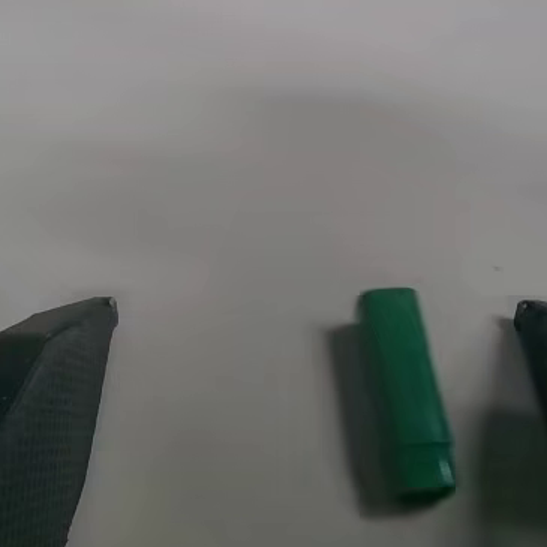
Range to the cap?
88 millimeters.
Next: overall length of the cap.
34 millimeters.
